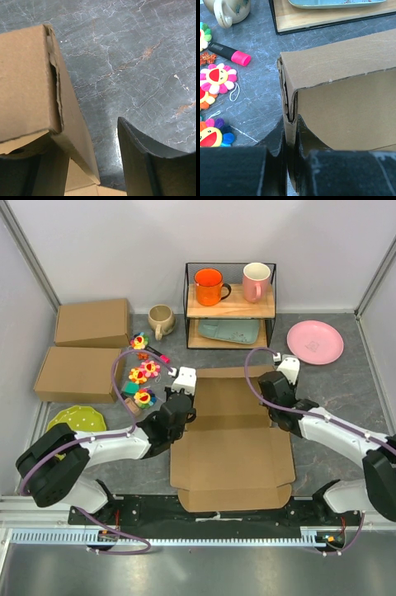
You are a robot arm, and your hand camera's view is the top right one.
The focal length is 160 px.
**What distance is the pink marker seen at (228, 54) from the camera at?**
Somewhere near 33.1 centimeters.

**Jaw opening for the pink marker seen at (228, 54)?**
Approximately 2.5 centimeters.

